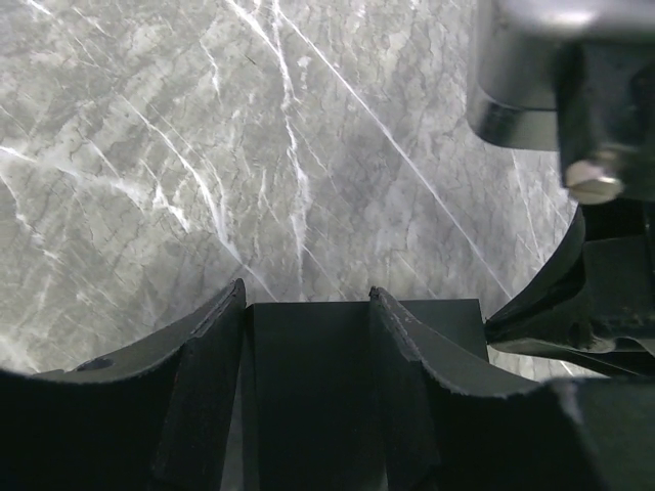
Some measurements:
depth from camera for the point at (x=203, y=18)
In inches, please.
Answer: The point at (x=203, y=18) sits about 7.5 inches away.
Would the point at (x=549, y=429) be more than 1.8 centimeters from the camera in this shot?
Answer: yes
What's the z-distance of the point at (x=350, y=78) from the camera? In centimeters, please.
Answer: Close to 21.5 centimeters.
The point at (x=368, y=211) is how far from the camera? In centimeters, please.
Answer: It's 19.5 centimeters away.
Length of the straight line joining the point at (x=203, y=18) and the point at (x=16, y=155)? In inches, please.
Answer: Best guess: 4.1 inches.
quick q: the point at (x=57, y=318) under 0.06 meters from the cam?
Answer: no
